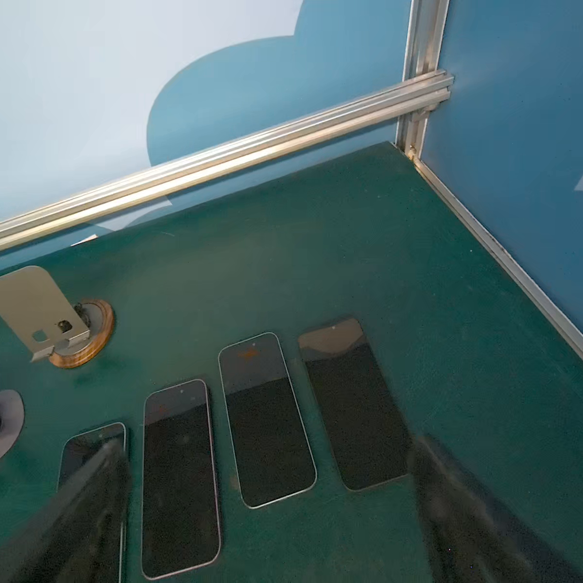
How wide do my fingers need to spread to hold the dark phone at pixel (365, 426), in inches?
~2.7 inches
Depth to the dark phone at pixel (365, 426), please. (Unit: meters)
~0.303 meters
